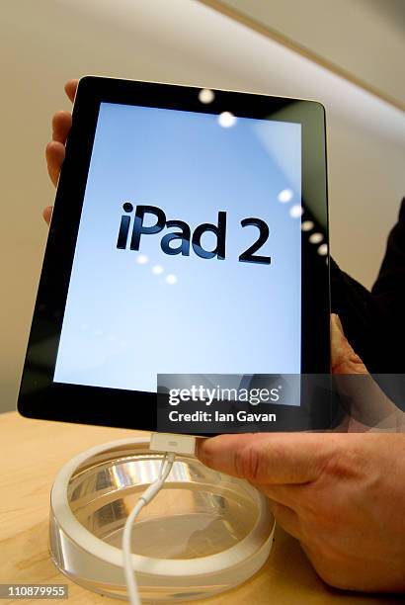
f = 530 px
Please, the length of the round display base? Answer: 139 mm
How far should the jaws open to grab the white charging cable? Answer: 3 mm
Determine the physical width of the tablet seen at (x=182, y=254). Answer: 197 mm
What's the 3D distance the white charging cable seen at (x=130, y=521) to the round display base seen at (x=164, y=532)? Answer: 61 mm
